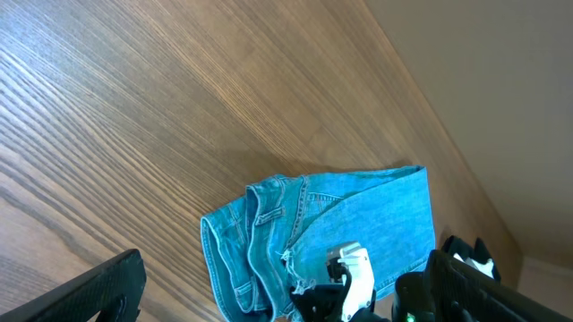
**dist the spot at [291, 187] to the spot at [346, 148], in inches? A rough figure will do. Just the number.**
6

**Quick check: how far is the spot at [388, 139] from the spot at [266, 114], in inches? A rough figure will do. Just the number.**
11

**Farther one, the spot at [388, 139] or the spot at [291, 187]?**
spot at [388, 139]

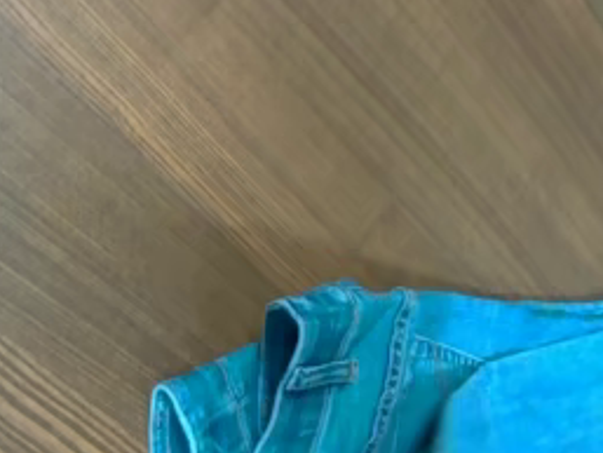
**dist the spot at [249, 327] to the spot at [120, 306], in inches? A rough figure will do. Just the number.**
3

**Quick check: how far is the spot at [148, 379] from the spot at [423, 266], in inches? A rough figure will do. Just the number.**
8

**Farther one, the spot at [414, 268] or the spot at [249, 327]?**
spot at [414, 268]

